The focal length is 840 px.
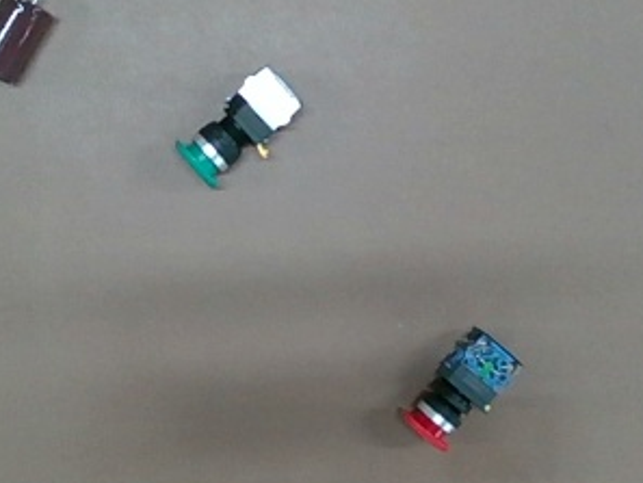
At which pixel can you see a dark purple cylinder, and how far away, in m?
(16, 37), 0.499 m

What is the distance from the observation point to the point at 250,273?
552mm

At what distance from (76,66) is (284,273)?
19.0cm

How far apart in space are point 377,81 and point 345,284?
134 mm

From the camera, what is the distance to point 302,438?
1.867 feet

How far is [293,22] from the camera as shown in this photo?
1.752ft

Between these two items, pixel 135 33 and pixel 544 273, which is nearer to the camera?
pixel 135 33

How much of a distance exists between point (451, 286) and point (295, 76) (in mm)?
172

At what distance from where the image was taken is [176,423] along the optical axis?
56.1cm

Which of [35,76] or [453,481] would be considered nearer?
[35,76]

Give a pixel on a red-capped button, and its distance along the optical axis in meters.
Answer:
[460,393], 0.551 meters

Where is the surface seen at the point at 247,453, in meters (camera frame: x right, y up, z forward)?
(-0.051, -0.144, 0.567)

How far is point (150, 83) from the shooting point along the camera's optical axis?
53.1 cm

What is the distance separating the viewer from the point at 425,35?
0.542 m

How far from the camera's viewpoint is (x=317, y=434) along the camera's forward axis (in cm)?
57.0

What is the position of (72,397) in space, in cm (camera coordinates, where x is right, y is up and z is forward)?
(-16.7, -10.5, 55.2)

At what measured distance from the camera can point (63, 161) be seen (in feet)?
1.748

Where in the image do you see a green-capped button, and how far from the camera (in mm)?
[234, 133], 519 mm

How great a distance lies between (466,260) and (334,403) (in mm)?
130
